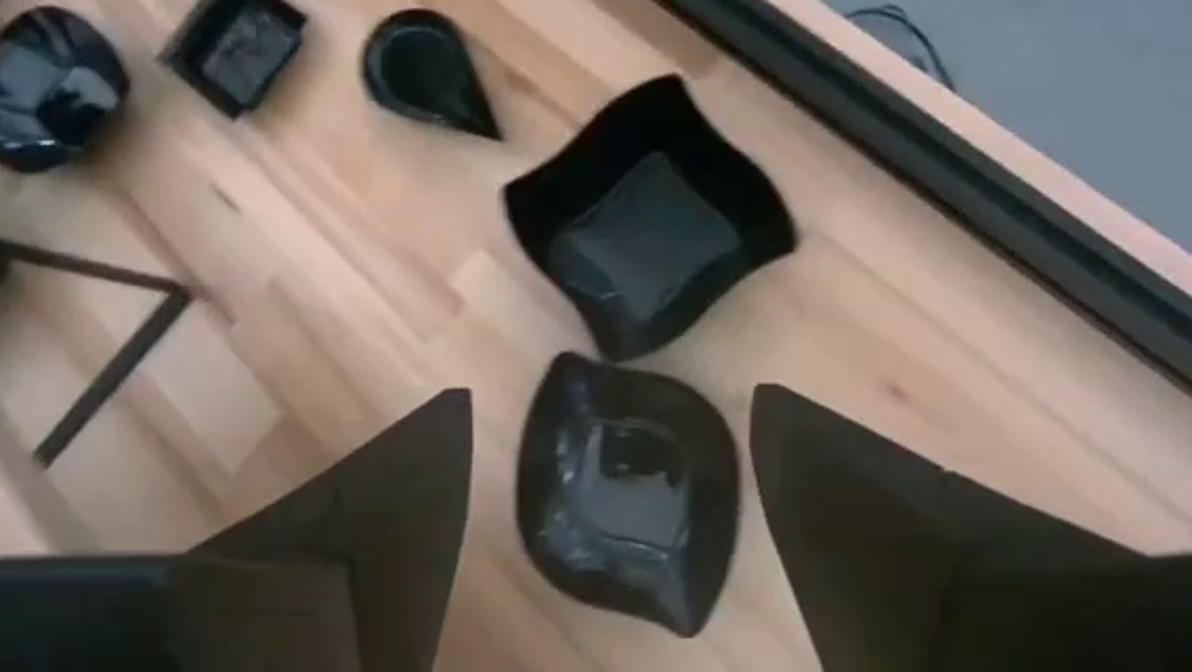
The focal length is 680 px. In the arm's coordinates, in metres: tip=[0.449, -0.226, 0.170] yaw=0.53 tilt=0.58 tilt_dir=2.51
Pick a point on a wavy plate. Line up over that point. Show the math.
Wavy plate: pixel (626, 488)
Spot straight below the gripper: (684, 415)
Gap right in the picture ≈ -0.023 m
Gap up in the picture ≈ -0.029 m
Picture right, in the arm's axes = (cos(yaw), sin(yaw)) = (cos(0.53), sin(0.53)) = (0.863, 0.506)
Picture up, in the arm's axes = (-sin(yaw), cos(yaw)) = (-0.506, 0.863)
Move = gap right × picture right + gap up × picture up = -0.023 × (0.863, 0.506) + (-0.029) × (-0.506, 0.863) = (-0.005, -0.037) m
Goal = tip + move = (0.449, -0.226) + (-0.005, -0.037) = (0.444, -0.263) m
Length of the move = √((-0.005)² + (-0.037)²) = 0.037 m
Lined up before moving (within 0.02 m)? 0.037 ≥ 0.02, so no
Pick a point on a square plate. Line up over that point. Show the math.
Square plate: pixel (647, 227)
Spot straight below the gripper: (684, 415)
Gap right in the picture ≈ -0.014 m
Gap up in the picture ≈ 0.078 m
Picture right, in the arm's axes = (cos(yaw), sin(yaw)) = (cos(0.53), sin(0.53)) = (0.863, 0.506)
Picture up, in the arm's axes = (-sin(yaw), cos(yaw)) = (-0.506, 0.863)
Move = gap right × picture right + gap up × picture up = -0.014 × (0.863, 0.506) + 0.078 × (-0.506, 0.863) = (-0.052, 0.060) m
Goal = tip + move = (0.449, -0.226) + (-0.052, 0.060) = (0.397, -0.166) m
Length of the move = √((-0.052)² + 0.060²) = 0.079 m
Lined up before moving (within 0.02 m)? 0.079 ≥ 0.02, so no
